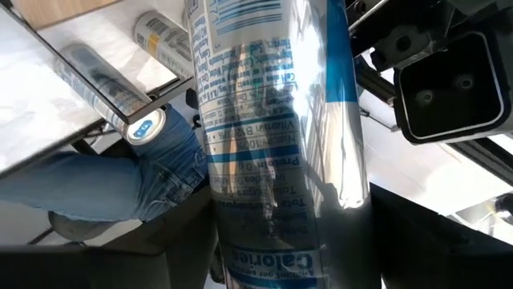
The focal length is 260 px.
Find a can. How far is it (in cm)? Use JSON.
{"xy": [273, 55], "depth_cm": 7.4}
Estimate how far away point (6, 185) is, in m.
0.600
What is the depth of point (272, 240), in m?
0.076
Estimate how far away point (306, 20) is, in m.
0.073
